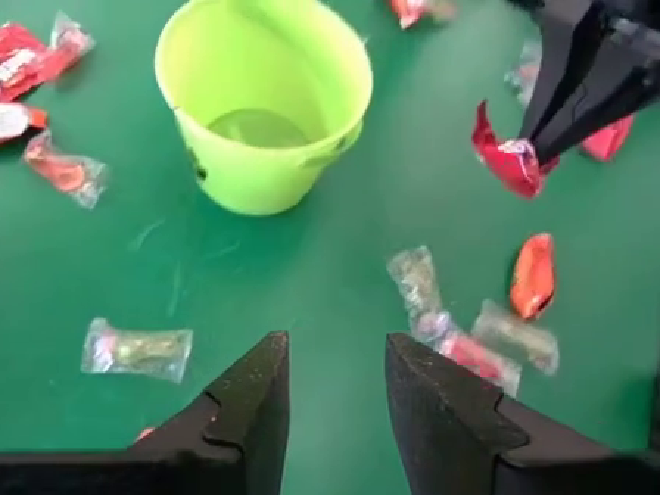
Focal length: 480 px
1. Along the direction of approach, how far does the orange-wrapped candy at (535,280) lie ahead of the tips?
Looks like 0.281 meters.
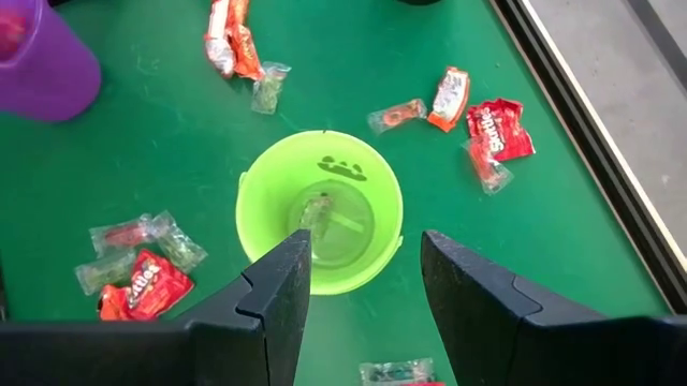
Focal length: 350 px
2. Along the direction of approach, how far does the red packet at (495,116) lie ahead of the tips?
Looks like 0.336 meters.
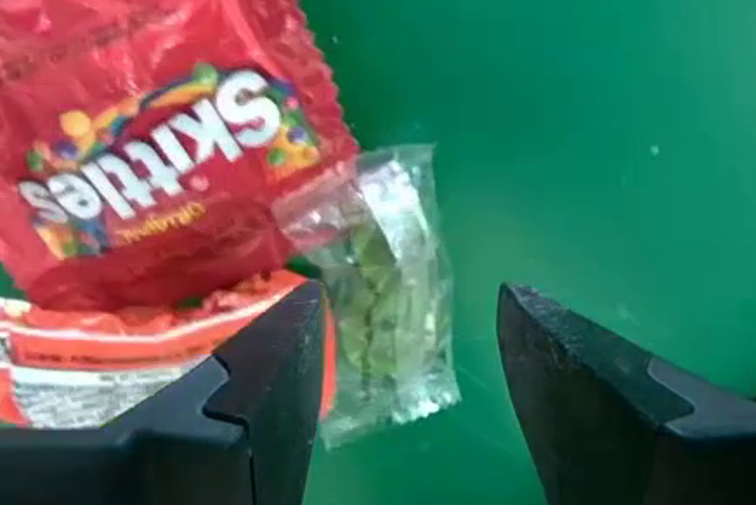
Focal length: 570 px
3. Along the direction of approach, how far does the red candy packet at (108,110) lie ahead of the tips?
Looks like 0.010 meters.
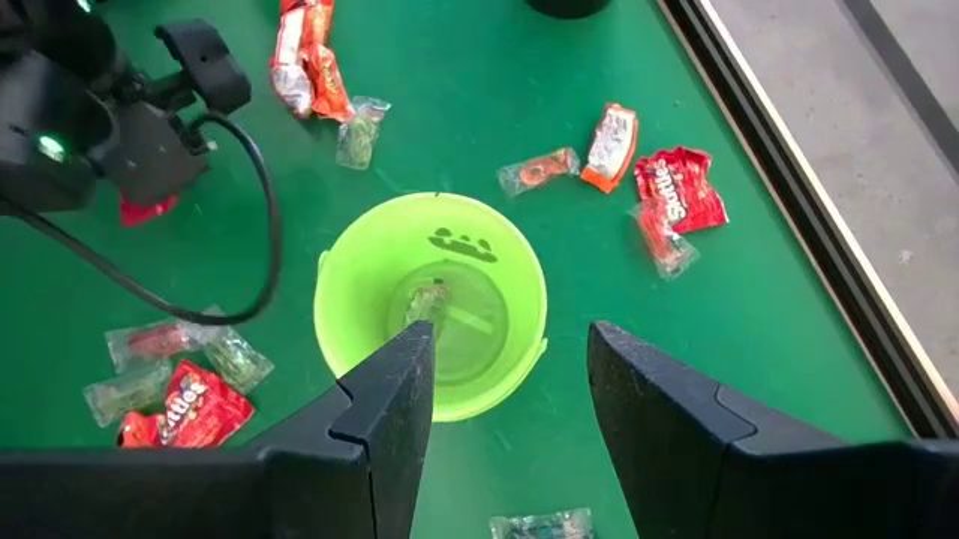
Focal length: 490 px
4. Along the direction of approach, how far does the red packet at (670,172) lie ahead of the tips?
Looks like 0.340 meters.
